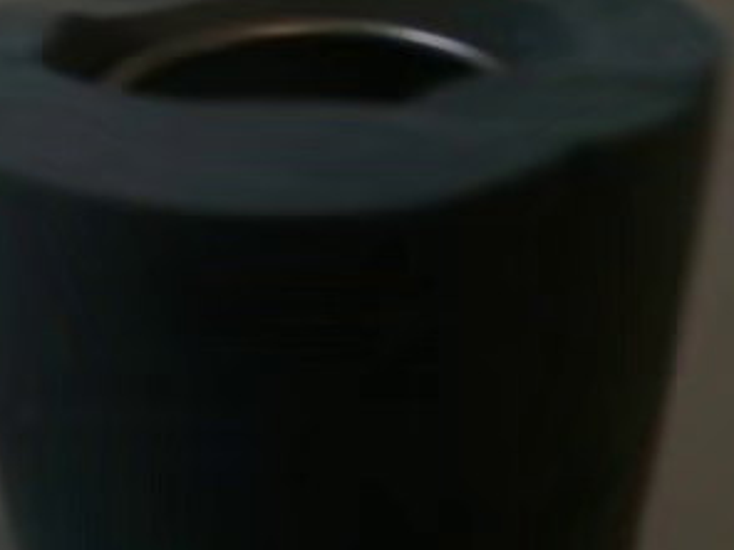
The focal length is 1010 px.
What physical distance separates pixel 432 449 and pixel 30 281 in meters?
0.046

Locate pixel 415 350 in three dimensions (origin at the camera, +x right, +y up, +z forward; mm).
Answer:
(5, -8, 113)

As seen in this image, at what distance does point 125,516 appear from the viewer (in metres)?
0.083

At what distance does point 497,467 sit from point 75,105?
7.3 centimetres

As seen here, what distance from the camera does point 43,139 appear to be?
0.125m

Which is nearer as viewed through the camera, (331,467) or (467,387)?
(331,467)

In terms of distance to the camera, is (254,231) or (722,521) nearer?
(254,231)

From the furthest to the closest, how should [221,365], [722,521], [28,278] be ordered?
1. [722,521]
2. [28,278]
3. [221,365]

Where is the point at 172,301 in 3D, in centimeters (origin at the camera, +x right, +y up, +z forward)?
(-1.7, -0.2, 8.7)

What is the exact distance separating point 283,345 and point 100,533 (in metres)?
0.022

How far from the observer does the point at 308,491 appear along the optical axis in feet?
0.275

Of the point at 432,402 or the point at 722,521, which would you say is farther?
the point at 722,521

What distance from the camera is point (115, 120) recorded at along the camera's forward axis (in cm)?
12.2

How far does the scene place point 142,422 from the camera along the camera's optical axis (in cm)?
8.3

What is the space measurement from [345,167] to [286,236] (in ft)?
0.098

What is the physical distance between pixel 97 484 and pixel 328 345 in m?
0.023

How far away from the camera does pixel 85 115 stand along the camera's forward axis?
0.127m

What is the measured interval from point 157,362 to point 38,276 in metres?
0.026

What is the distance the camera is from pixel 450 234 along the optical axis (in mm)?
133

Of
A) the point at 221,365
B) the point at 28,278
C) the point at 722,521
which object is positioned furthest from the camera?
the point at 722,521

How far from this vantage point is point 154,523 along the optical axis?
82mm

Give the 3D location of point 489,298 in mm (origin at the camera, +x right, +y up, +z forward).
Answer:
(16, -3, 140)

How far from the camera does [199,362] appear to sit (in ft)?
0.277
